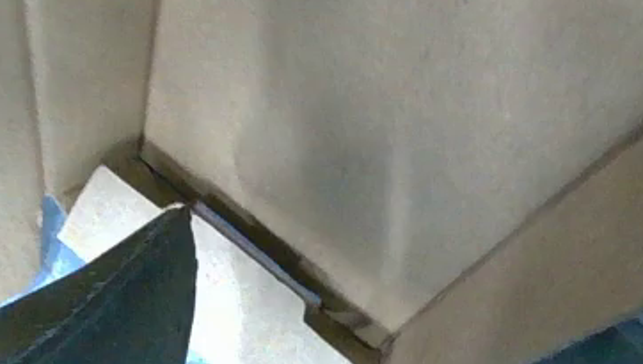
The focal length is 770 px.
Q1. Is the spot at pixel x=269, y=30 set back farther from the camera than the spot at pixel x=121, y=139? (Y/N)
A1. N

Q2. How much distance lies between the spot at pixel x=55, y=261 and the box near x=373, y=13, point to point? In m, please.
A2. 0.120 metres

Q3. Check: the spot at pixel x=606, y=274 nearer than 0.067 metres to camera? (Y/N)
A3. N

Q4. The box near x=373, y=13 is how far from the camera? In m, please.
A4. 0.114 metres

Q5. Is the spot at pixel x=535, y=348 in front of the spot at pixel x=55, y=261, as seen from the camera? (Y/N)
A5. Y

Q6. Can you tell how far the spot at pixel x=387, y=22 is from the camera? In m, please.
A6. 0.114 metres

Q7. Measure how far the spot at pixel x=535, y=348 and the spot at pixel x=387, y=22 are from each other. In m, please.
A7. 0.052 metres

